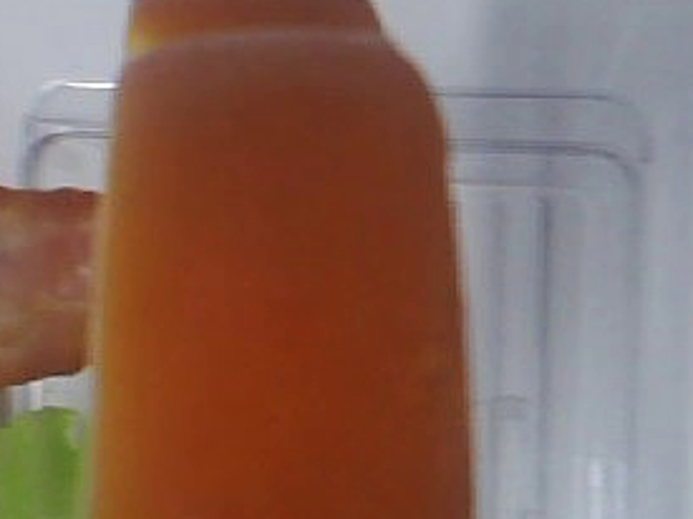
[request] Say whether point <691, 366> is located less than 58 centimeters from the camera that shot this.
[reply] yes
[request] How far from point <590, 230> is point <507, 270> in centimetres? Reply in plain English.
[reply] Looks like 2.1 centimeters.
[request] Is point <406, 296> farther from the camera than point <674, 268>, or is it the other way around? Reply in plain English.
[reply] That would be point <674, 268>.
[request] Depth reading at point <590, 230> in centimetres? Reply in plain English.
[reply] Somewhere near 30.9 centimeters.
[request] depth from camera for point <507, 270>
Answer in centimetres. Reply in plain English.
[reply] Point <507, 270> sits about 31.2 centimeters away.
[request] Tell me the distance from the viewpoint to point <603, 333>. Answer in centimetres. Reply in plain English.
[reply] Somewhere near 30.9 centimeters.
[request] Estimate the camera's range to point <550, 61>. Answer in centimetres. Reply in plain English.
[reply] 30.6 centimeters.
[request] Quick check: how far is point <603, 333> from point <674, 268> in centimetres? Reply in plain English.
[reply] Looks like 2.2 centimeters.
